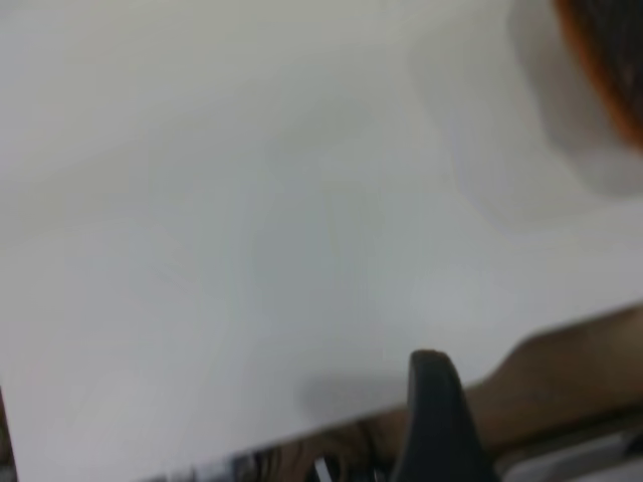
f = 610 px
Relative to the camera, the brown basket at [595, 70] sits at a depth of 485mm.
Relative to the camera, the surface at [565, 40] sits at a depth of 537mm.
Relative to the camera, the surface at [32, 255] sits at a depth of 553mm.
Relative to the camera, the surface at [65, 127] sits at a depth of 571mm.
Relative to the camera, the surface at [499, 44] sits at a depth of 545mm.
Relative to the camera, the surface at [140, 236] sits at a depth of 546mm.
